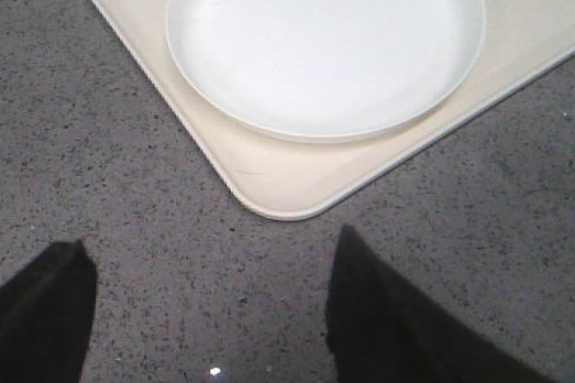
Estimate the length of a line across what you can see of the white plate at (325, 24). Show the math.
Physical size ≈ 18.2 cm
Opposite edges: (166, 23), (485, 23)
Size in pixels = 485 − 166 = 319 px
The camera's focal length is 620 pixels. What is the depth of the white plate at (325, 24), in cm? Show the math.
Depth = focal length × physical size / size in pixels = 620 × 18.2 / 319 = 35.4 cm
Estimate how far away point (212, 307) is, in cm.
29.8
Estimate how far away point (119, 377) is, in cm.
28.5
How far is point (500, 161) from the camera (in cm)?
32.2
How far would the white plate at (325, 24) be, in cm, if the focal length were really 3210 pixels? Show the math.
Depth = focal length × physical size / size in pixels = 3210 × 18.2 / 319 = 183.1 cm
